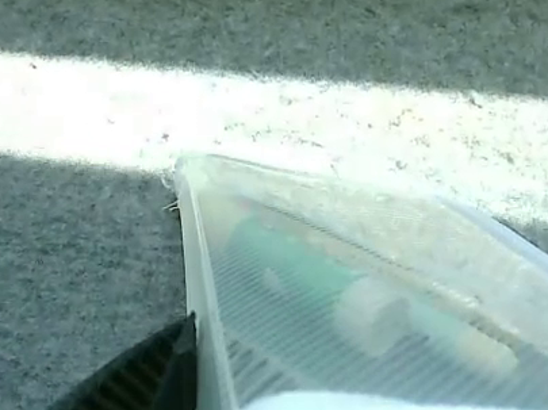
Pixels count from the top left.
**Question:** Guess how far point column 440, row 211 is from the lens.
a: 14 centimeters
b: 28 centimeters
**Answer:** b

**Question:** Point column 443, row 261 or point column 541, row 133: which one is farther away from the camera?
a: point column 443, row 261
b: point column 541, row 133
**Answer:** b

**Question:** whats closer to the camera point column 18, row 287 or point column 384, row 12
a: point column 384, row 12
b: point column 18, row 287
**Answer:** b

